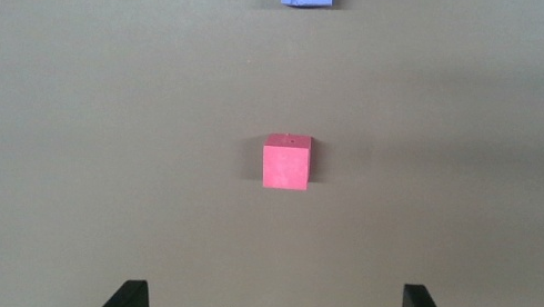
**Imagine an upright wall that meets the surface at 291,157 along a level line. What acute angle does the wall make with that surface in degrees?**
89

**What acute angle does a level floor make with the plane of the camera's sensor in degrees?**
19

